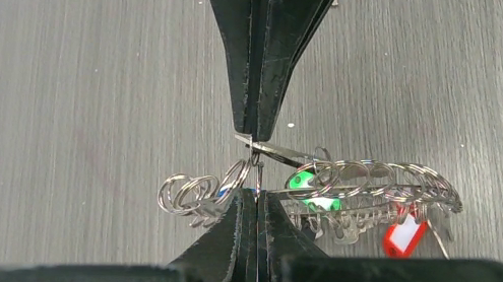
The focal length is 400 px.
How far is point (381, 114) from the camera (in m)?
0.311
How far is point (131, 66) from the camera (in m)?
0.441
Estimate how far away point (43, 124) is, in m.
0.492
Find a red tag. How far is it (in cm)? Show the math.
Position in the image: (402, 236)
Opposite edges: (389, 227), (416, 244)
Size in pixels = √((416 − 389)² + (244 − 227)²) = 32 px
Real size ≈ 2.2 cm
Depth = focal length × real size / size in pixels = 400 × 2.2 / 32 = 27.5 cm
